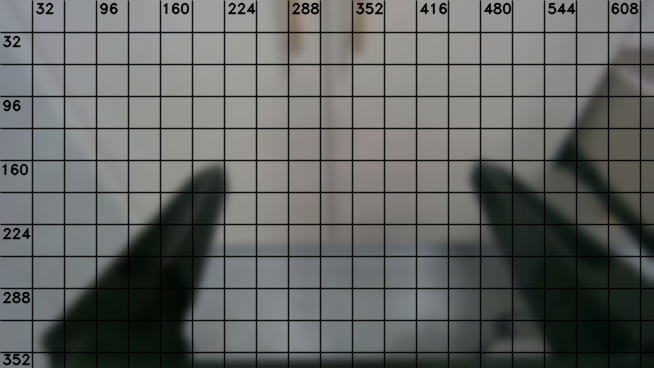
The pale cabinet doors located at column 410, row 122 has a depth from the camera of 0.533 m.
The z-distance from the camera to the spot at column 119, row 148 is 0.570 m.
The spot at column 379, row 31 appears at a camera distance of 0.432 m.
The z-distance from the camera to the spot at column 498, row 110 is 0.518 m.
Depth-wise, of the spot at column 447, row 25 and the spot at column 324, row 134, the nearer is the spot at column 447, row 25.
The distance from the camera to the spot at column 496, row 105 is 0.512 m.
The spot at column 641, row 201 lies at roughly 0.452 m from the camera.
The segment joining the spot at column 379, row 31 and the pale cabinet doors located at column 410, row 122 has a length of 0.156 m.
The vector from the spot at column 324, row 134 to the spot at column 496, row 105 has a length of 0.273 m.
